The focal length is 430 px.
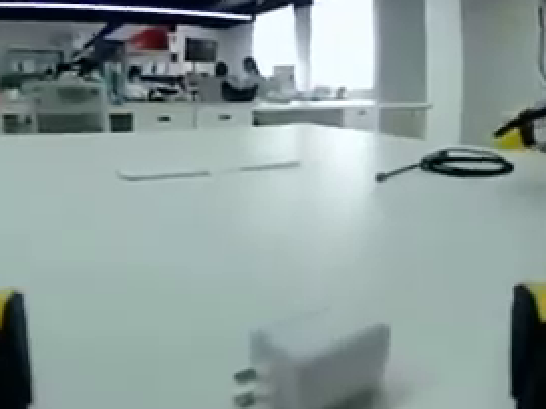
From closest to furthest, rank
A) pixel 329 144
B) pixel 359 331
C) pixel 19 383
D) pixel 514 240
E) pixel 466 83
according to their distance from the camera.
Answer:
1. pixel 19 383
2. pixel 359 331
3. pixel 514 240
4. pixel 329 144
5. pixel 466 83

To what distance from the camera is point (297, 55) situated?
5928mm

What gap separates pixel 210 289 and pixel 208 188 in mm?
290

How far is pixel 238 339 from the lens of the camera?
219 mm

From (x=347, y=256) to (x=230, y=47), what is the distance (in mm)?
6335

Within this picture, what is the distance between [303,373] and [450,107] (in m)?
4.85

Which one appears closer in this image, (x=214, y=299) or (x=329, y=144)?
(x=214, y=299)

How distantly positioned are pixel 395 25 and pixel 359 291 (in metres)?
4.80

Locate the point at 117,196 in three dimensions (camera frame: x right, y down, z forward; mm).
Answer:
(-185, -4, 490)

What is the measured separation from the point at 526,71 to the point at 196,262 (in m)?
5.21

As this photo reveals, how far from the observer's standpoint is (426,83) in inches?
165.79

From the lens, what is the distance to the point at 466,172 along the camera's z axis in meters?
0.58

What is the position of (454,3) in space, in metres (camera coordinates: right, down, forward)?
(2.140, -2.211, 4.184)

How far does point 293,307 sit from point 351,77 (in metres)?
5.90

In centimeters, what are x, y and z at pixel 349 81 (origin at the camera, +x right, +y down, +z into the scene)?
(109.8, -171.5, 578.5)

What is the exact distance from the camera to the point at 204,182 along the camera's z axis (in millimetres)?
579

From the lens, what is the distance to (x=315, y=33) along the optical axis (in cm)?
601.5

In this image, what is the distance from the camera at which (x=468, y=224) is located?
385 mm

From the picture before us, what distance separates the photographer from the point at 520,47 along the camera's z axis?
4231 mm

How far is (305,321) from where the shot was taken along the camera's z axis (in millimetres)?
169

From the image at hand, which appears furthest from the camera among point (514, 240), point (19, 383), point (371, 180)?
point (371, 180)

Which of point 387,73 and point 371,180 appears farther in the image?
point 387,73

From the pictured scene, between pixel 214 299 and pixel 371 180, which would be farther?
pixel 371 180
